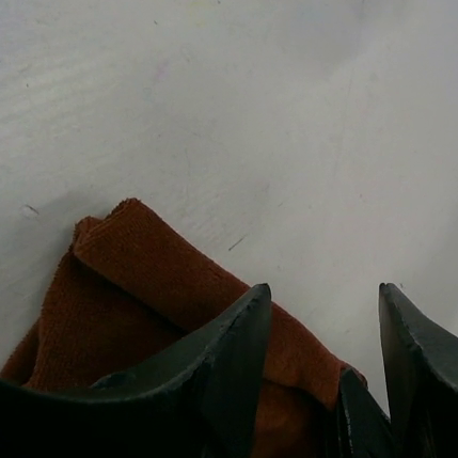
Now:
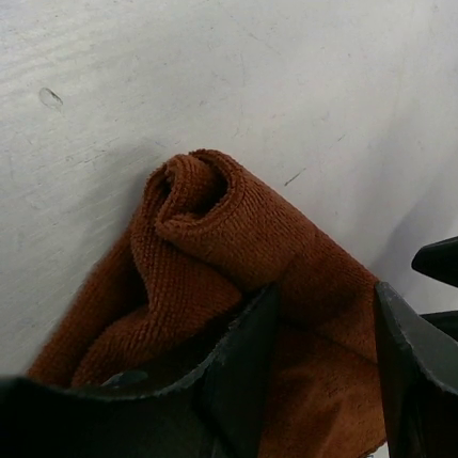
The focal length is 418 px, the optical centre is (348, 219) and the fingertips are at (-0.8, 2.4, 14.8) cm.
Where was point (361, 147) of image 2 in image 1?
[301, 209]
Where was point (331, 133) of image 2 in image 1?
[271, 202]
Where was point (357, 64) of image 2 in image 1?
[295, 139]
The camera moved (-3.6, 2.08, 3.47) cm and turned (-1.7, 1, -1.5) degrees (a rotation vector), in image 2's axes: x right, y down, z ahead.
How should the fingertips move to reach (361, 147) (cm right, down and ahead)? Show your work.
Match in image 1: (301, 209)
Lens distortion: small
Corrected for the turn = (301, 209) rotated by (1.7, -1, 1.5) degrees = (294, 195)
Shift in x = 294 - 361 = -67 px
Pixels from centre = 294 - 348 = -54 px
Depth = (focal length · move right - pixels from centre · move ahead) / shift = (418 · (-3.6) - (-54) · 3.47) / (-67) = (-1504.8 - (-187.38)) / (-67) = -1317.42 / (-67) = 19.7 cm
Right of the camera = (x - centre x) · depth / focal length = (361 - 348) · 19.7 / 418 = 0.6 cm
Down from the camera = (y - centre y) · depth / focal length = (147 - 219) · 19.7 / 418 = -3.4 cm
From the fingertips = (right, down, depth) - fingertips = (0.6, -3.4, 19.7) - (-0.8, 2.4, 14.8) = (1.4, -5.8, 4.9) cm
Would the fingertips close on that exact spot? no
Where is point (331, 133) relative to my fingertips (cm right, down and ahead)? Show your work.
Match in image 1: (271, 202)
Lens distortion: small
Corrected for the turn = (271, 202) rotated by (1.7, -1, 1.5) degrees = (264, 187)
Shift in x = 264 - 331 = -67 px
Pixels from centre = 264 - 348 = -84 px
Depth = (focal length · move right - pixels from centre · move ahead) / shift = (418 · (-3.6) - (-84) · 3.47) / (-67) = (-1504.8 - (-291.48)) / (-67) = -1213.32 / (-67) = 18.1 cm
Right of the camera = (x - centre x) · depth / focal length = (331 - 348) · 18.1 / 418 = -0.7 cm
Down from the camera = (y - centre y) · depth / focal length = (133 - 219) · 18.1 / 418 = -3.7 cm
From the fingertips = (right, down, depth) - fingertips = (-0.7, -3.7, 18.1) - (-0.8, 2.4, 14.8) = (0.1, -6.1, 3.3) cm
Would the fingertips close on that exact spot? no
